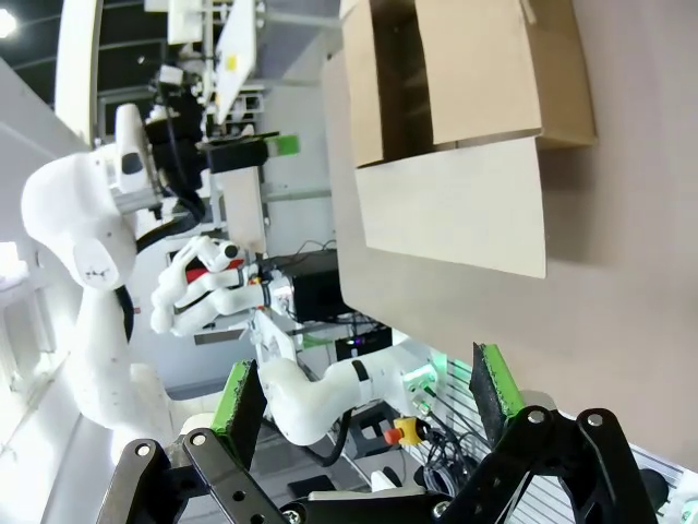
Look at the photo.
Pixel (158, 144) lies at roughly 386 mm from the camera.
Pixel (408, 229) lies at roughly 491 mm from the camera.
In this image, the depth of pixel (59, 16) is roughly 4183 mm.
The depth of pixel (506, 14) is 276 mm.
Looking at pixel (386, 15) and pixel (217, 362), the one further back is pixel (217, 362).
